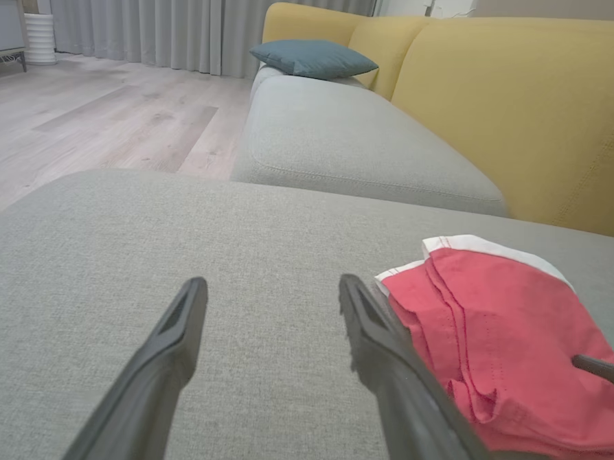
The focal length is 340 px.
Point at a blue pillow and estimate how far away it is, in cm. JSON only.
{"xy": [318, 59], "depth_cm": 153.4}
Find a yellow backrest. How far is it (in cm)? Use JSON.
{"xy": [565, 100], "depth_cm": 60.7}
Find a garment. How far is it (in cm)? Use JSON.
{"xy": [489, 309], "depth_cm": 20.8}
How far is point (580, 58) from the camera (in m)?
0.591
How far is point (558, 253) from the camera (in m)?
0.383
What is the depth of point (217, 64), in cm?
333.0
